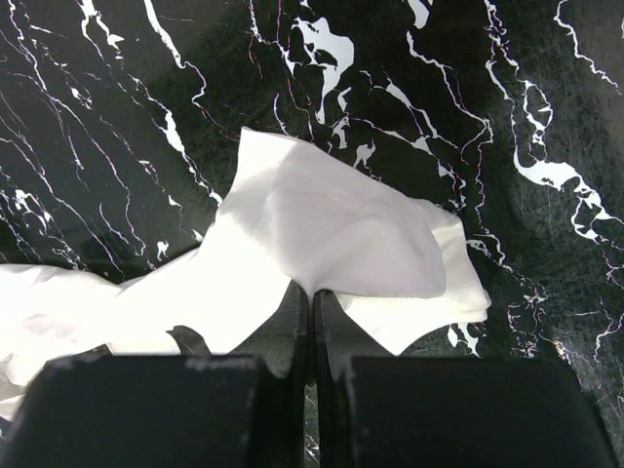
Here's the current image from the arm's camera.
Prompt: Guess how far pixel (413, 151) is from the lens.
Response: It's about 22.4 cm away.

Prompt: Quick check: how far is pixel (552, 293) from pixel (70, 314)?
Response: Straight line: 41.3 cm.

Prompt: For this image, determine the depth of pixel (137, 214).
Response: Looks like 31.2 cm.

